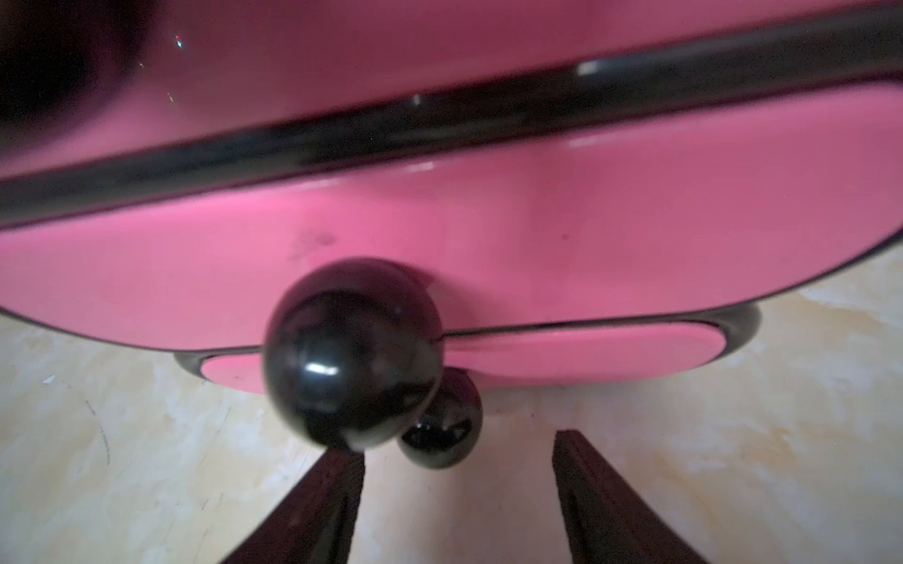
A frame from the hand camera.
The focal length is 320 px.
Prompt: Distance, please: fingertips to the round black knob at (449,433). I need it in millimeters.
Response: around 7 millimeters

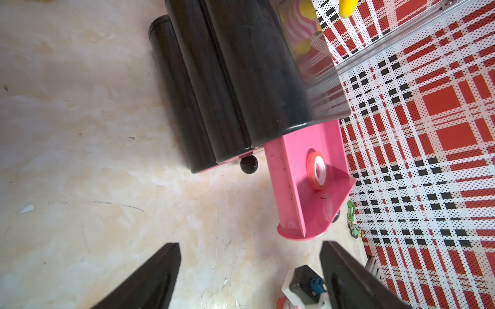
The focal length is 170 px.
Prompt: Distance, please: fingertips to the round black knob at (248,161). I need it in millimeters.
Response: around 194 millimeters

